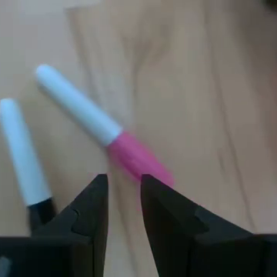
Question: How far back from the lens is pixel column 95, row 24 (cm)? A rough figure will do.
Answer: about 13 cm

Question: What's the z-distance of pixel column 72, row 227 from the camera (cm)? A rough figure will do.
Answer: about 6 cm

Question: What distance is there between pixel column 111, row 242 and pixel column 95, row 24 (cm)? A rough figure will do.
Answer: about 11 cm

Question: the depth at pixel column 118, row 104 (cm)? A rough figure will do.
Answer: about 13 cm

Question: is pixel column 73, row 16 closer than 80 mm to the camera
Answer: no

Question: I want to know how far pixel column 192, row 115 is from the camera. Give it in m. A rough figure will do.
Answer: about 0.14 m

